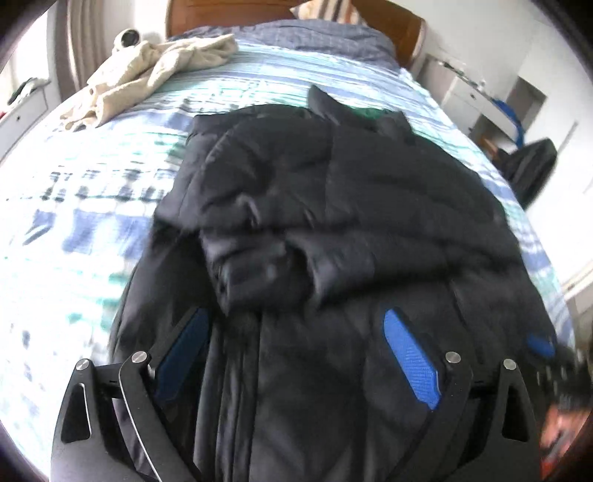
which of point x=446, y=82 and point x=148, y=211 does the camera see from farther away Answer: Point x=446, y=82
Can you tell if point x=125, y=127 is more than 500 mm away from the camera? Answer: No
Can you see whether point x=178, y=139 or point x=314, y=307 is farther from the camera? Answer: Point x=178, y=139
